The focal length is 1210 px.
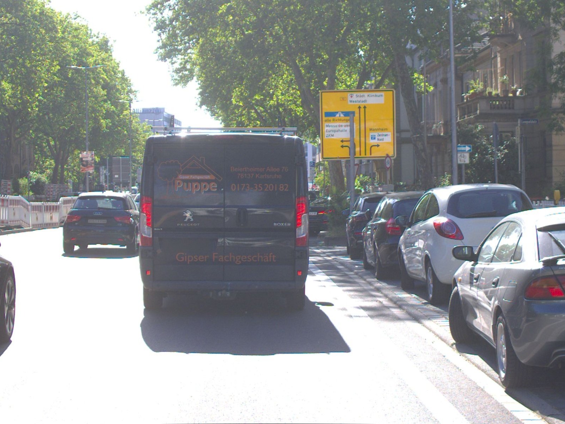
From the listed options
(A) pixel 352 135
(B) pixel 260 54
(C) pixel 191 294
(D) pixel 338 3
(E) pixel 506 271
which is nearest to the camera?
(E) pixel 506 271

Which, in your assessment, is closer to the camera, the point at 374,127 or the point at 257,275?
the point at 257,275

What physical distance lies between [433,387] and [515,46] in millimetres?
50791

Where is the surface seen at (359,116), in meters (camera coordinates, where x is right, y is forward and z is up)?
(3.47, 54.34, 4.26)

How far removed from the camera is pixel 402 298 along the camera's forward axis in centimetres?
1665

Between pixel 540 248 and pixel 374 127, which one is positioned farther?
pixel 374 127

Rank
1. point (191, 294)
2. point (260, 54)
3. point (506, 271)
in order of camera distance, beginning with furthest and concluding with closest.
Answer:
point (260, 54)
point (191, 294)
point (506, 271)

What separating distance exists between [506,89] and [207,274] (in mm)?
51064

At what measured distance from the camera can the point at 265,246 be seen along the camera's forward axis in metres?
13.9

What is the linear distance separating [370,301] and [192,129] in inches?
150

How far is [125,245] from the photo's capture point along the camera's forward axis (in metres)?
27.6

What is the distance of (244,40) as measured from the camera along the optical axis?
57854 millimetres

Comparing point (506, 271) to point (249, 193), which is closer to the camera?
point (506, 271)

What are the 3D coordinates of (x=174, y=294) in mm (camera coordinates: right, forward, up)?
(-1229, 13783, -938)

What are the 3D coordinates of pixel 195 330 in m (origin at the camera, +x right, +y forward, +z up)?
(-0.94, 13.11, -1.27)

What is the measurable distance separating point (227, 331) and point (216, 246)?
1.27 m

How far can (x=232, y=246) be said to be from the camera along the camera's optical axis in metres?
13.9

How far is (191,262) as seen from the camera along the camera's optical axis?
13.9m

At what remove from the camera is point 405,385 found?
9.59m

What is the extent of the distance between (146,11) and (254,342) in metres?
47.1

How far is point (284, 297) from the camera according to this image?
14019mm

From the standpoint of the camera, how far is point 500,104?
55.3 m

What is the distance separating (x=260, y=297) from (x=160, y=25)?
149 ft
